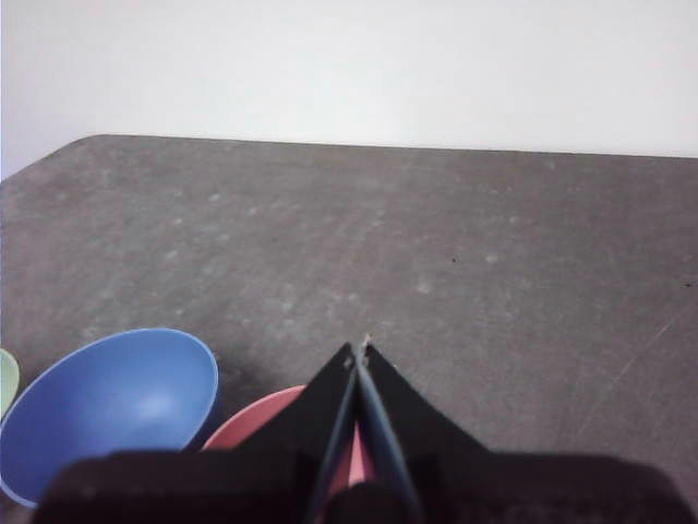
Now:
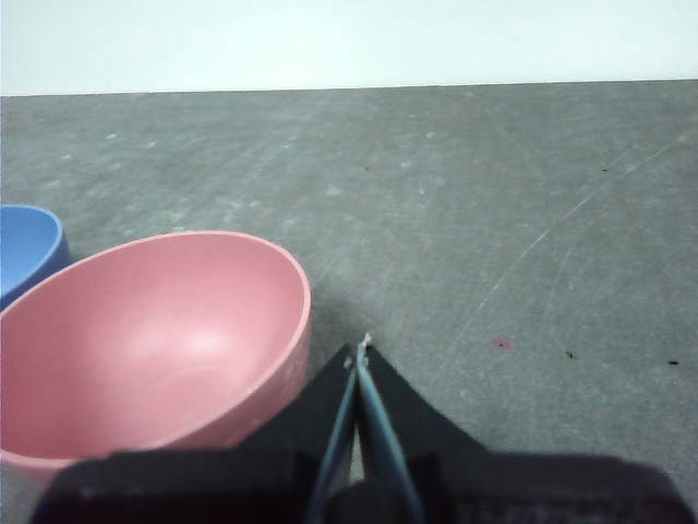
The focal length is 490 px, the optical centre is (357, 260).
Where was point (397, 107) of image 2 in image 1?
[479, 178]
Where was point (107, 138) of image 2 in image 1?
[211, 199]
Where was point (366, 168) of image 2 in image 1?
[454, 260]
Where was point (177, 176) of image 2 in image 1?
[280, 255]
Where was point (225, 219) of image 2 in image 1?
[328, 315]
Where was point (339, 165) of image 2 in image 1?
[428, 254]
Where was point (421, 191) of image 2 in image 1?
[508, 296]
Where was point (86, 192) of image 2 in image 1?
[203, 268]
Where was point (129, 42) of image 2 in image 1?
[225, 95]
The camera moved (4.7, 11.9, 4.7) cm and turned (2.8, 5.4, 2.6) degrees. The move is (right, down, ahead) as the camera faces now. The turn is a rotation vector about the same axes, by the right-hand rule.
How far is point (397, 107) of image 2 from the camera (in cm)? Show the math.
Same point in image 1: (479, 178)
Lens distortion: small
Corrected for the turn = (479, 178) rotated by (-2.8, -5.4, -2.6) degrees = (427, 199)
Parallax in y = 199 - 107 = 92 px
Pixels from centre = 199 - 260 = -61 px
Depth = (focal length · move down - pixels from centre · move ahead) / parallax = (490 · 11.9 - (-61) · 4.7) / 92 = (5831 - (-286.7)) / 92 = 6117.7 / 92 = 66.5 cm
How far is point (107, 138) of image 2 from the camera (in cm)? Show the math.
Same point in image 1: (211, 199)
Lens distortion: small
Corrected for the turn = (211, 199) rotated by (-2.8, -5.4, -2.6) degrees = (158, 229)
Parallax in y = 229 - 138 = 91 px
Pixels from centre = 229 - 260 = -31 px
Depth = (focal length · move down - pixels from centre · move ahead) / parallax = (490 · 11.9 - (-31) · 4.7) / 91 = (5831 - (-145.7)) / 91 = 5976.7 / 91 = 65.7 cm
